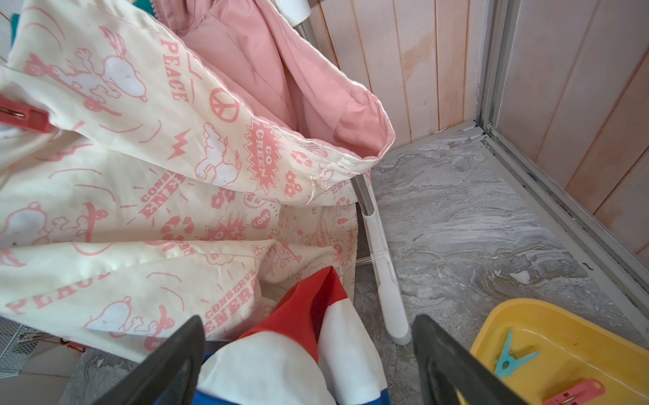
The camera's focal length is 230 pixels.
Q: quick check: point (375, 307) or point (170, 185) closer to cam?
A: point (170, 185)
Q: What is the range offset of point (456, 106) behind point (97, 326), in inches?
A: 14.4
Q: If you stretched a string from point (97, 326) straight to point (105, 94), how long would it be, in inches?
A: 5.9
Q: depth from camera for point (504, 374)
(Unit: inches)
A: 10.9
